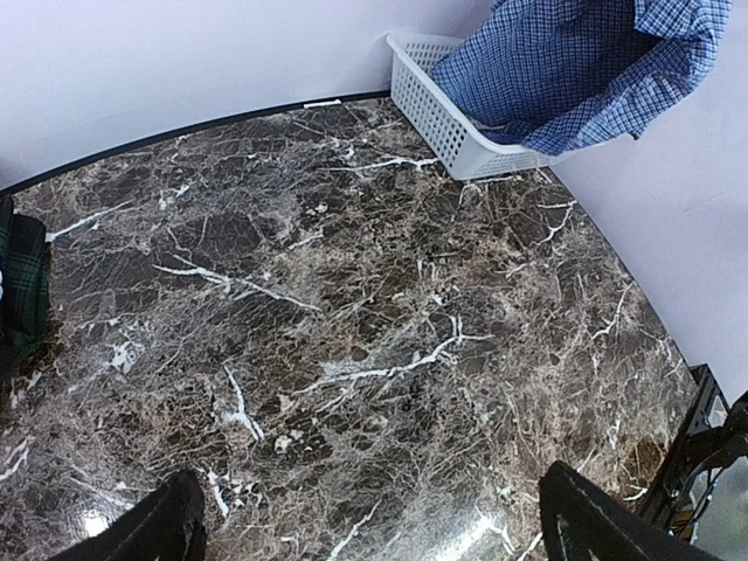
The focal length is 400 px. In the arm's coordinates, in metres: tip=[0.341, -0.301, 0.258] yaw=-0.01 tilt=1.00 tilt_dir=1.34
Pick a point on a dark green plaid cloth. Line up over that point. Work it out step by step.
Dark green plaid cloth: pixel (25, 304)
Going straight down, the gripper lands at: (275, 496)
Gap right in the picture ≈ -0.249 m
Gap up in the picture ≈ 0.124 m
Picture right, in the arm's axes = (cos(yaw), sin(yaw)) = (cos(-0.01), sin(-0.01)) = (1.000, -0.010)
Picture up, in the arm's axes = (-sin(yaw), cos(yaw)) = (0.010, 1.000)
Move = gap right · picture right + gap up · picture up = -0.249 · (1.000, -0.010) + 0.124 · (0.010, 1.000) = (-0.248, 0.126) m
New position = tip + move = (0.341, -0.301) + (-0.248, 0.126) = (0.093, -0.175) m
Length of the move = √((-0.248)² + 0.126²) = 0.278 m
Lined up before the move (within 0.02 m)? 0.278 ≥ 0.02, so no
